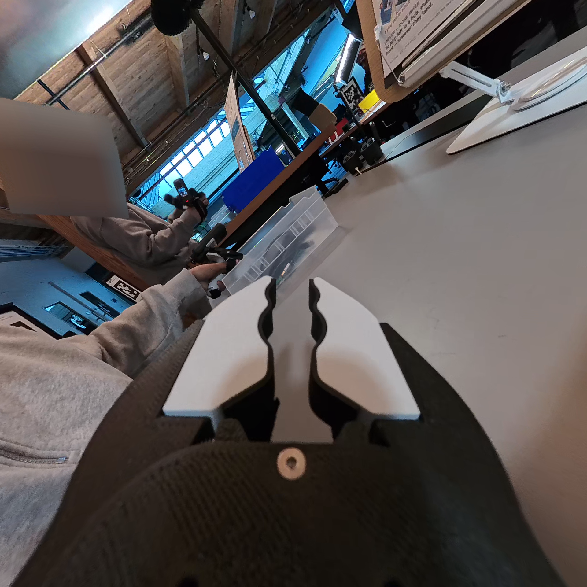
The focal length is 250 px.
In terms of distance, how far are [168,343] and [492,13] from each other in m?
0.63

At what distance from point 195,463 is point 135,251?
129.4 cm

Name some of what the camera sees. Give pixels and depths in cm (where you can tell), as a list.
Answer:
- grey table (444, 286): 22.5 cm
- clear bin (286, 231)

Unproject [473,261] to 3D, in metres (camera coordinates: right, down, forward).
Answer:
(0.162, -0.028, 0.222)

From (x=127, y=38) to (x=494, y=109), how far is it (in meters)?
4.15

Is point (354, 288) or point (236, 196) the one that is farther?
point (236, 196)

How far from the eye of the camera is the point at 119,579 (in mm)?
37

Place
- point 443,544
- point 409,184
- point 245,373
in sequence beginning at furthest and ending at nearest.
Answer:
point 409,184 > point 245,373 > point 443,544

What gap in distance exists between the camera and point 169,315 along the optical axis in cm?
50.4

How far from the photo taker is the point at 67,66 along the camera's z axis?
2.98m

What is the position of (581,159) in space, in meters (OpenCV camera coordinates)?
(0.253, -0.117, 0.216)

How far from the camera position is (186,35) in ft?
13.37

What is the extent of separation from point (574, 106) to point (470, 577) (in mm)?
446

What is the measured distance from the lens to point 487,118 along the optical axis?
396 millimetres

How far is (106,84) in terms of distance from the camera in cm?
325.4

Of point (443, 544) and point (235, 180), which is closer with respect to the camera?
point (443, 544)

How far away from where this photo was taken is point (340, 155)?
112.11 inches

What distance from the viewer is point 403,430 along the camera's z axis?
6.1 cm
